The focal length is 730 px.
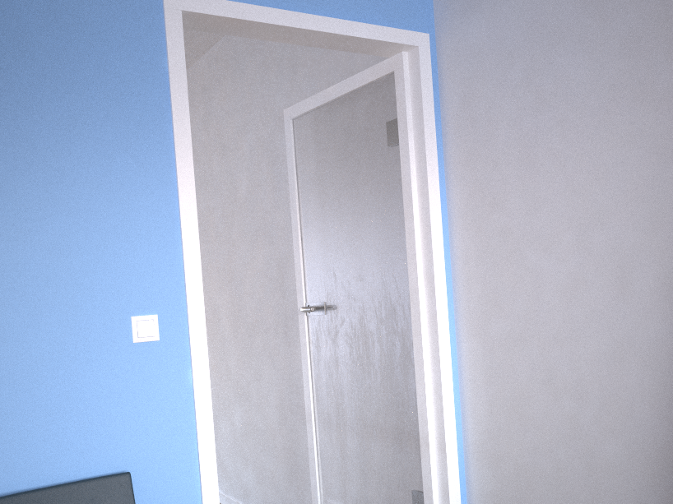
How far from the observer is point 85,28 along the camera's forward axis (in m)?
2.24

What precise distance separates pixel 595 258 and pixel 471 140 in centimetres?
72

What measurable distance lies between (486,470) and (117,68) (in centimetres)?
189

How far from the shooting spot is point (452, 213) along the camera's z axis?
2829mm

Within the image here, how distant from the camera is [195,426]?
2.28m

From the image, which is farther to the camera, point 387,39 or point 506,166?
point 387,39

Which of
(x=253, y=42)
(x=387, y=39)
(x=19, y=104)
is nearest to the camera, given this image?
(x=19, y=104)

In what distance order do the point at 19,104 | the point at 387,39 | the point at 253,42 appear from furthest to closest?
1. the point at 253,42
2. the point at 387,39
3. the point at 19,104

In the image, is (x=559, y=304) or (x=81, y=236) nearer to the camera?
(x=81, y=236)

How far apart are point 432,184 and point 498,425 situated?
3.10 feet

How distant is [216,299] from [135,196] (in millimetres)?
2856

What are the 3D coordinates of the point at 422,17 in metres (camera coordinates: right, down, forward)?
(0.33, -0.90, 2.88)

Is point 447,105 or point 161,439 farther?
point 447,105

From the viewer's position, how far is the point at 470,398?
276 cm

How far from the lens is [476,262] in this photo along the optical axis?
2.71 meters

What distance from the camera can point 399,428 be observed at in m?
2.97

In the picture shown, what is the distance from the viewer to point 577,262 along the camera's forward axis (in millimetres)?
2297

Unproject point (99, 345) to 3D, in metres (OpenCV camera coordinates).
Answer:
(-0.70, 0.28, 2.16)

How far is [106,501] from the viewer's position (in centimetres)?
207

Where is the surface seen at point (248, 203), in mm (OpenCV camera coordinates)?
(-533, -293, 4521)

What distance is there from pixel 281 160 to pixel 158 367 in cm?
207

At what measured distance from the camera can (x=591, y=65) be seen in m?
2.24

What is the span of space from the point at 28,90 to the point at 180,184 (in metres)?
0.49
